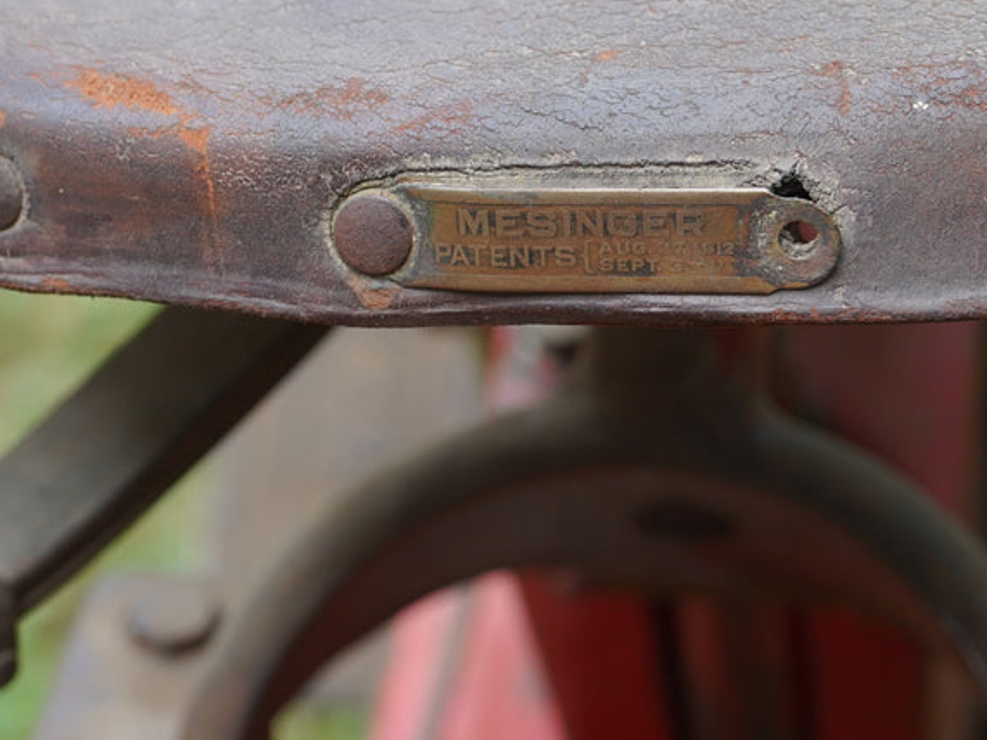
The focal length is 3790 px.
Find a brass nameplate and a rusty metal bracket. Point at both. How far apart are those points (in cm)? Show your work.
Brass nameplate: pixel (609, 237), depth ≈ 45.0 cm
Rusty metal bracket: pixel (638, 521), depth ≈ 58.5 cm
Offset in the image plane ≈ 3.8 cm
Depth offset = 58.5 - 45.0 = 13.5 cm
Total distance = √(offset in the image plane² + depth offset²) = √(3.8² + 13.5²) = 14.0 cm
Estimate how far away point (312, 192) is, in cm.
45.4
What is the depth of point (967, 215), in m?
0.45
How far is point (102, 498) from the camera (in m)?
0.54
